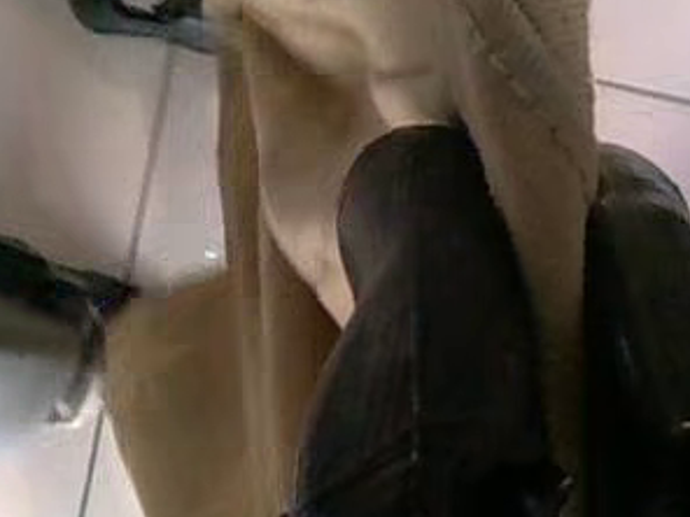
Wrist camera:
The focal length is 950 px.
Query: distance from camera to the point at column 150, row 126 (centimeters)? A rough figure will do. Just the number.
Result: 72
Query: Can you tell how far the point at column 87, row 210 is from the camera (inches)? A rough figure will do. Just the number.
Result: 28
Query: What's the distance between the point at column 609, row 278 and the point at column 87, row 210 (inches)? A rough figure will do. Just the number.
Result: 27
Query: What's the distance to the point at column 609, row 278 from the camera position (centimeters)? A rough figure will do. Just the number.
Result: 6
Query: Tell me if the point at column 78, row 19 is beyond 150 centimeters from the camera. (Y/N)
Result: N
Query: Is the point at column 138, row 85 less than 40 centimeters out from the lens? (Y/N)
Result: N
